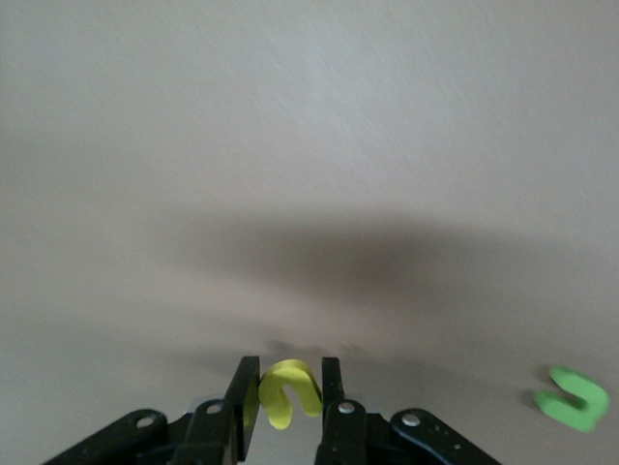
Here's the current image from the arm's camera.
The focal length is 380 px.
I need to know: is the point at (x=485, y=120) nearer the camera than the point at (x=48, y=437) is? True or false? -> true
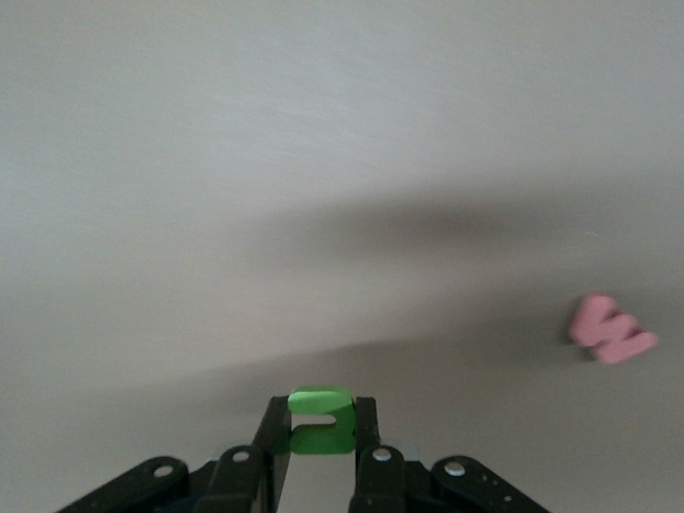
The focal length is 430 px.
I need to know: is the point at (x=489, y=277) nearer the camera than the point at (x=303, y=420) is? True or false? -> false
